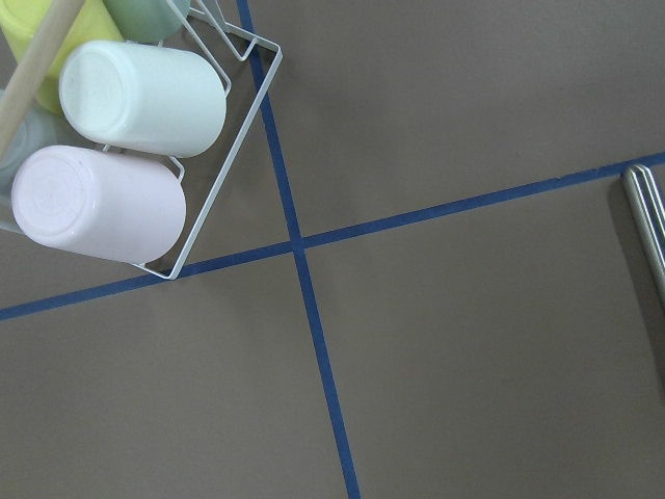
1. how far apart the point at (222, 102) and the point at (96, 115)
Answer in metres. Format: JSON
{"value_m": 0.088}
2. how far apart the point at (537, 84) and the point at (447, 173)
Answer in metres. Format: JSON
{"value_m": 0.114}
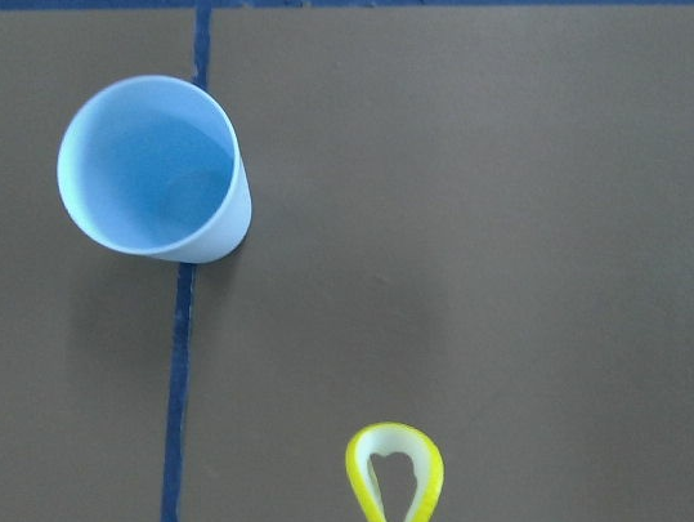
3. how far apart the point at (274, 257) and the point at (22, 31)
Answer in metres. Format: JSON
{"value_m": 0.205}
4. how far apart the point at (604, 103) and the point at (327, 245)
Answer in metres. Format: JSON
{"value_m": 0.173}
